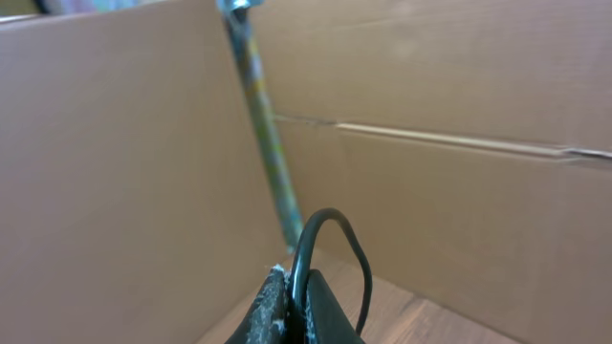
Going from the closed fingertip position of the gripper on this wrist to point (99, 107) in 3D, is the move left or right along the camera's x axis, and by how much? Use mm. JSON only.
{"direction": "left", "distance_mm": 349}

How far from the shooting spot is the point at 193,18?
1.993ft

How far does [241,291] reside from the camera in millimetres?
856

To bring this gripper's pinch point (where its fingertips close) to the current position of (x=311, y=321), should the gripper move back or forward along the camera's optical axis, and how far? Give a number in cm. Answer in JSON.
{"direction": "back", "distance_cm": 2.9}

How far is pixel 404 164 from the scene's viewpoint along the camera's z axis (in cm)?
58.6

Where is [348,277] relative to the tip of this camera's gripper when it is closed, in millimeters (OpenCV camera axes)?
(122, 255, 741)

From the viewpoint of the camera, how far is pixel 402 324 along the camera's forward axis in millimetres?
689

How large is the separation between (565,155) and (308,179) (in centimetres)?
54.2

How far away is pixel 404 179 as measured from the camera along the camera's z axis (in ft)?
1.978

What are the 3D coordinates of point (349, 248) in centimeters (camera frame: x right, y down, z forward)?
(12.7, 21.6, 85.5)

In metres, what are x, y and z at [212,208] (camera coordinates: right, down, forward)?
(-0.215, 0.091, 0.737)

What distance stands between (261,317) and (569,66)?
1.507 feet

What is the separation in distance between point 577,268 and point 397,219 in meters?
0.302

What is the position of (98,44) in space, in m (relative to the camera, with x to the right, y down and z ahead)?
(-0.338, -0.208, 0.506)

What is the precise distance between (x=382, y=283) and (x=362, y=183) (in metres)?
0.285

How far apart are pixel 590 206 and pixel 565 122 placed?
0.126 metres

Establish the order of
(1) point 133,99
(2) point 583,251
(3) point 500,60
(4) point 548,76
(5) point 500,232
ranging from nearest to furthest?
(4) point 548,76 → (3) point 500,60 → (2) point 583,251 → (5) point 500,232 → (1) point 133,99

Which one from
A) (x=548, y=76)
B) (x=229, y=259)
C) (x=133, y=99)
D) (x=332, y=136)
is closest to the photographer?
(x=548, y=76)

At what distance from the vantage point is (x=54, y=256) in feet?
1.732

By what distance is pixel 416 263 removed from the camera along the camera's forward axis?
71.3 centimetres

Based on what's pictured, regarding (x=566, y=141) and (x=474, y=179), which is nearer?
(x=566, y=141)

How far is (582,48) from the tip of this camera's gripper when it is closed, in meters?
0.434

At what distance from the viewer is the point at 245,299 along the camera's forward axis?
2.825 feet

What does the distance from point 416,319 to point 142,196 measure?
644 mm

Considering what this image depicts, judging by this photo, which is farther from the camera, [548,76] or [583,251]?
[583,251]

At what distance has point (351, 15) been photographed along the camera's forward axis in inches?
20.01

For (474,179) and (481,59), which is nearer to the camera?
(481,59)
